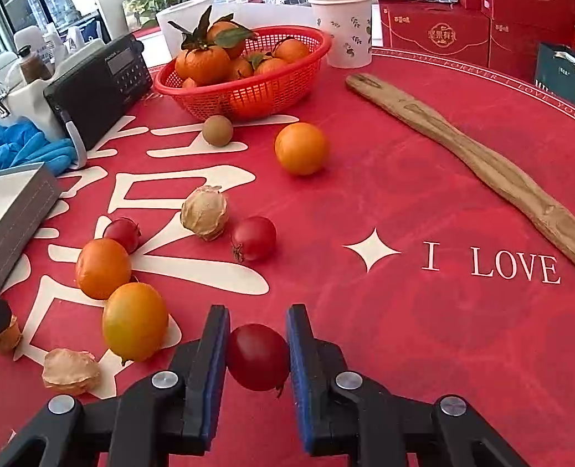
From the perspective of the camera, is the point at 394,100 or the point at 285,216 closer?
the point at 285,216

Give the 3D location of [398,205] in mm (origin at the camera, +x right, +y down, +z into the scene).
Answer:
(66, -16, 196)

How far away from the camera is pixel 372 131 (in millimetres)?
250

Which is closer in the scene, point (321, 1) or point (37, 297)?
point (37, 297)

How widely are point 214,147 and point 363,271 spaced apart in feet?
0.551

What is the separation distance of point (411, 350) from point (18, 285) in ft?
0.892

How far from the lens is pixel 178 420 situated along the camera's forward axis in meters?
0.067

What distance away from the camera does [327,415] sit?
0.235 ft

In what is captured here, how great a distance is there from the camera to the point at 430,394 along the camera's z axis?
123 mm

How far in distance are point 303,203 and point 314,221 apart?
17 millimetres

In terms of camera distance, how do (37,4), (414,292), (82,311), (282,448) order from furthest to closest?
(37,4) > (82,311) > (414,292) > (282,448)

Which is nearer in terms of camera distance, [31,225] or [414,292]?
[414,292]

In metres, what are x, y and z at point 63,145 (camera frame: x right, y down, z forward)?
(-0.238, -0.095, 0.300)

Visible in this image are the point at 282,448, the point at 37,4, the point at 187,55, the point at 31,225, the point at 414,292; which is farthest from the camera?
the point at 37,4

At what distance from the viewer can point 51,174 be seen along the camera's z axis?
253 mm

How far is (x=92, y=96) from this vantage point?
31.1cm

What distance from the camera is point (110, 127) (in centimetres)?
34.8

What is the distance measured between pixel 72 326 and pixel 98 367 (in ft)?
0.132

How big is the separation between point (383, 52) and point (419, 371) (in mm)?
366

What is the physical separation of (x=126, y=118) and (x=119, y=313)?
310 millimetres

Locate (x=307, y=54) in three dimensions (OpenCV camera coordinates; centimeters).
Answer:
(2.2, -17.3, 29.8)

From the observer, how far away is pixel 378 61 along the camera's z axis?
347 millimetres

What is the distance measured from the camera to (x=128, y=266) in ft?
0.581
